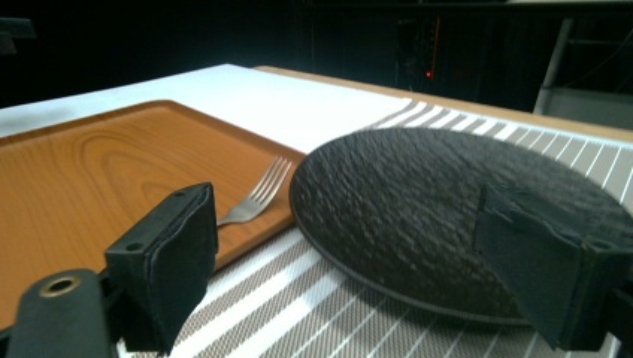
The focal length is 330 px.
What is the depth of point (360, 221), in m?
0.208
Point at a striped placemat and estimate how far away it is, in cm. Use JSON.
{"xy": [282, 309], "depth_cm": 17.3}
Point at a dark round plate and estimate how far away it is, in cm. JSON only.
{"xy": [385, 187], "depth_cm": 24.7}
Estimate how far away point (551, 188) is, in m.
0.232
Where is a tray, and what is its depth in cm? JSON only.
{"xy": [91, 169], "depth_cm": 32.1}
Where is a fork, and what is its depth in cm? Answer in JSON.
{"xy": [242, 212], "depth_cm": 24.7}
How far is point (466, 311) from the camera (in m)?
0.138
